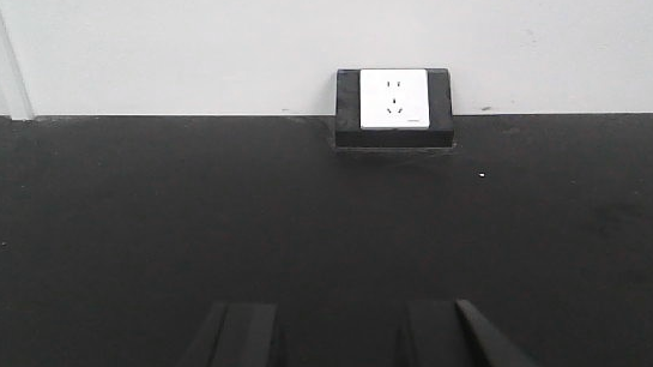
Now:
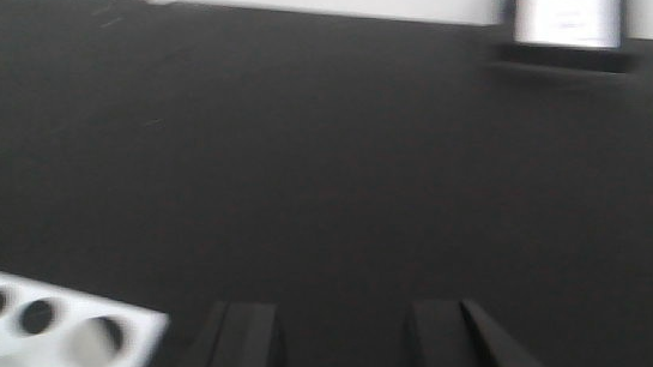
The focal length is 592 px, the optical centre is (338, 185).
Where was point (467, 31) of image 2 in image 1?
[317, 121]
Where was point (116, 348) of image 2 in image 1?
out of view
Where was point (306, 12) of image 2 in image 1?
[168, 116]
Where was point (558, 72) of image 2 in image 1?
[395, 150]
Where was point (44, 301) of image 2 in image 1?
out of view
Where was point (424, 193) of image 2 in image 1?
[281, 270]
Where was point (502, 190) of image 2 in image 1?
[350, 258]
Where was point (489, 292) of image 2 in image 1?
[340, 351]
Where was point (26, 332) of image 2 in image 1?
out of view
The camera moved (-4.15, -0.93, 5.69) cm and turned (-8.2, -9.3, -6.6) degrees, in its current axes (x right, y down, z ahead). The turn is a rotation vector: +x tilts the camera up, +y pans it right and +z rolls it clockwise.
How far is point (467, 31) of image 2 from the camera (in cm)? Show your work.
Match in image 1: (317, 121)
Lens distortion: small
Corrected for the turn = (317, 121) rotated by (8.2, 9.3, 6.6) degrees = (427, 36)
Disparity in x = 427 - 467 = -40 px
Pixels from centre = 427 - 338 = 89 px
Depth = (focal length × move right - pixels from centre × move ahead) / disparity = (592 × (-4.15) - 89 × 5.69) / (-40) = (-2456.8 - 506.41) / (-40) = -2963.21 / (-40) = 74.1 cm
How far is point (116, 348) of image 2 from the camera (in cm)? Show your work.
Match in image 1: out of view, so can't triangulate
Depth by eye ≈ 29.9 cm
